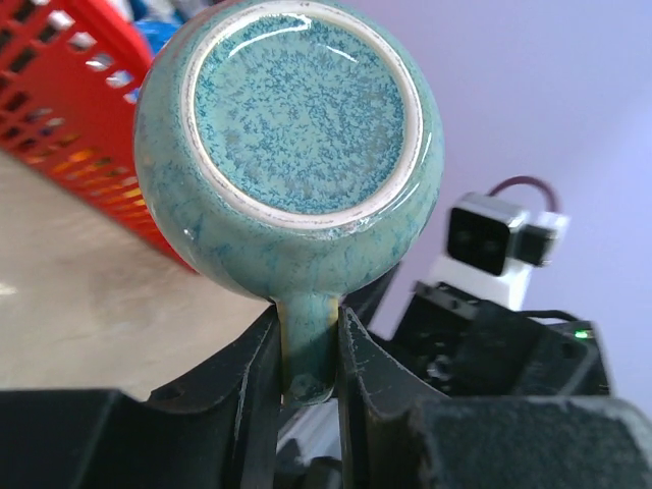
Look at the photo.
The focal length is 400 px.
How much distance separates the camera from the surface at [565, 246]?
0.618 metres
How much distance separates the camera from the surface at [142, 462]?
0.041 metres
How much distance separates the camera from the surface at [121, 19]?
0.245 metres
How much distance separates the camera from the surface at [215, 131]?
0.101 metres
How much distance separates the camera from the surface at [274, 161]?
0.103 metres
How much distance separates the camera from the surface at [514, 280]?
0.244 metres
